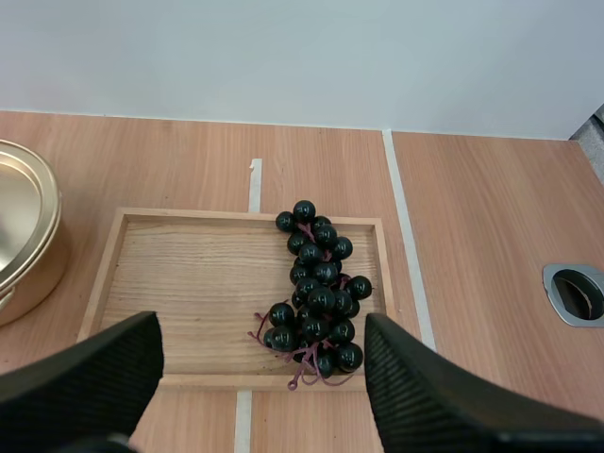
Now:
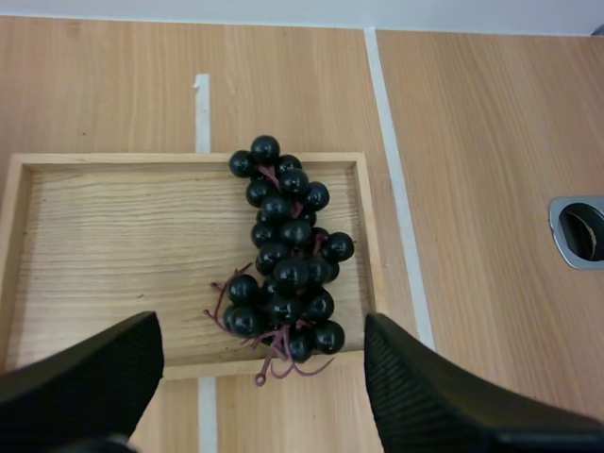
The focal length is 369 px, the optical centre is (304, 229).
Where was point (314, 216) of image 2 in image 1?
[340, 264]
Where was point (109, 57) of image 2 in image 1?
[190, 145]
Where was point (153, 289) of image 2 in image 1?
[208, 315]
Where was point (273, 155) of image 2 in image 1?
[310, 215]
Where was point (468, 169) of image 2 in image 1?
[469, 237]
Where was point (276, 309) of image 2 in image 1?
[308, 327]
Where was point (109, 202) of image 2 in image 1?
[181, 246]
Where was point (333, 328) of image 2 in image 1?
[353, 348]
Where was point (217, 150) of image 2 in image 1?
[265, 212]
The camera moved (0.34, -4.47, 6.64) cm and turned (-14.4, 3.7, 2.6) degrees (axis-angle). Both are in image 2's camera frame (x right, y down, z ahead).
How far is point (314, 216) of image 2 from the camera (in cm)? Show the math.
Same point in image 1: (340, 264)
Lens distortion: small
With the camera's turn undone = (340, 264) rotated by (14.4, -3.7, -2.6) degrees = (316, 170)
Disparity in y = 170 − 216 = -46 px
Pixels from centre = 170 − 229 = -59 px
Depth = (focal length × move down − pixels from centre × move ahead) / disparity = (369 × (-4.47) − (-59) × 6.64) / (-46) = (-1649.43 − (-391.76)) / (-46) = -1257.67 / (-46) = 27.3 cm
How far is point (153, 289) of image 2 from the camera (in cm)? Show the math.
Same point in image 1: (208, 315)
Lens distortion: small
With the camera's turn undone = (208, 315) rotated by (14.4, -3.7, -2.6) degrees = (187, 226)
Disparity in y = 226 − 289 = -63 px
Pixels from centre = 226 − 229 = -3 px
Depth = (focal length × move down − pixels from centre × move ahead) / disparity = (369 × (-4.47) − (-3) × 6.64) / (-63) = (-1649.43 − (-19.92)) / (-63) = -1629.51 / (-63) = 25.9 cm
